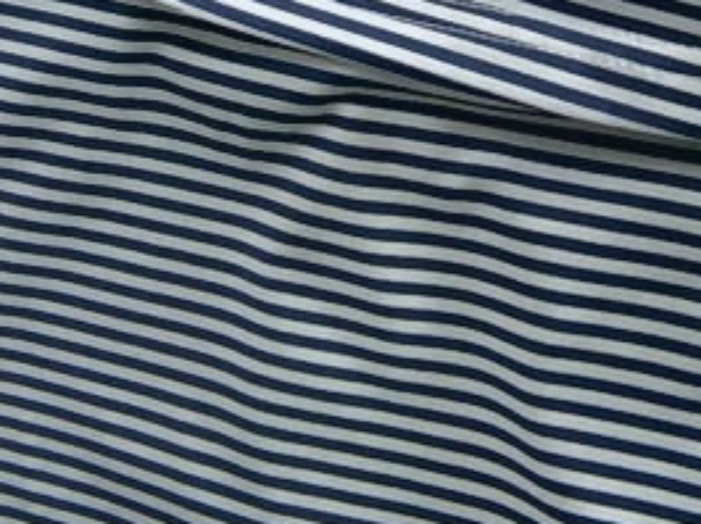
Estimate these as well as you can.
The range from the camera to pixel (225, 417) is 12.6in.
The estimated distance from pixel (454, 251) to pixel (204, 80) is 2.9in.
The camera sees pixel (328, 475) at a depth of 12.3in.
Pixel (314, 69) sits 11.2in from the camera.
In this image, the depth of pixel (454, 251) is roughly 11.3in.
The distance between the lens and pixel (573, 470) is 11.2in.
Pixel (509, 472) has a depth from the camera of 11.5in.
